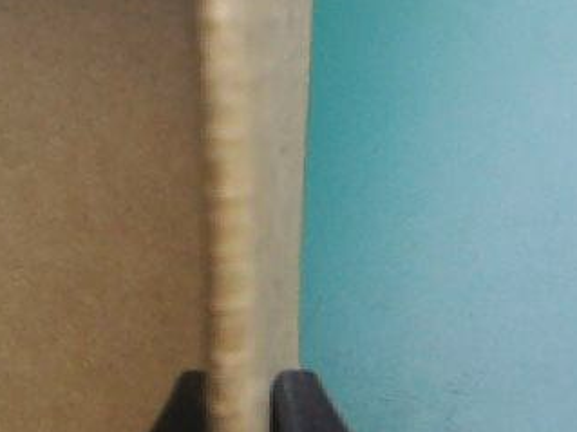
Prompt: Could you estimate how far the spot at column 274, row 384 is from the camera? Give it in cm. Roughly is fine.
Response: 11 centimetres.

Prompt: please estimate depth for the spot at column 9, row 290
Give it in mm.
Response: 204 millimetres.

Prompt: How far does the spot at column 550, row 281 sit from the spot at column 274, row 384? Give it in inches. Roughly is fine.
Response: 15 inches.

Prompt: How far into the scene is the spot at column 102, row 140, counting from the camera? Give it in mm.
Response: 194 millimetres.

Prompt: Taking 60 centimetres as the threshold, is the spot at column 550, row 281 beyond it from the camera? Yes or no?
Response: No.

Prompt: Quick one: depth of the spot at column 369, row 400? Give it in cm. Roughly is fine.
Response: 44 centimetres.

